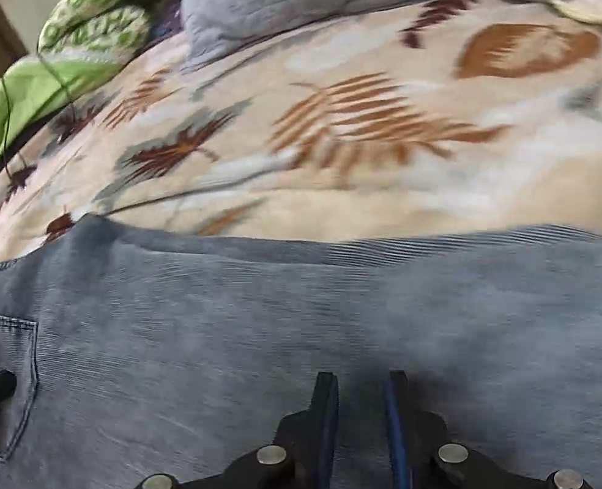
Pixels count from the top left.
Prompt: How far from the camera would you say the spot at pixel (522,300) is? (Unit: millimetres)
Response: Roughly 109 millimetres from the viewpoint.

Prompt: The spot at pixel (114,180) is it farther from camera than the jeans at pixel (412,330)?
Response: yep

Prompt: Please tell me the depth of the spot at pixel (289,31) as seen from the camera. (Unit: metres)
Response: 0.424 metres from the camera.

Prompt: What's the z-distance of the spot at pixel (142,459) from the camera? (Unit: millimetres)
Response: Somewhere near 123 millimetres.

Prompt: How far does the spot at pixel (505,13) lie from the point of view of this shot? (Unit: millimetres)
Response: 298 millimetres.

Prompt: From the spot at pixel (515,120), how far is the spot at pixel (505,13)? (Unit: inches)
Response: Looks like 8.5 inches.

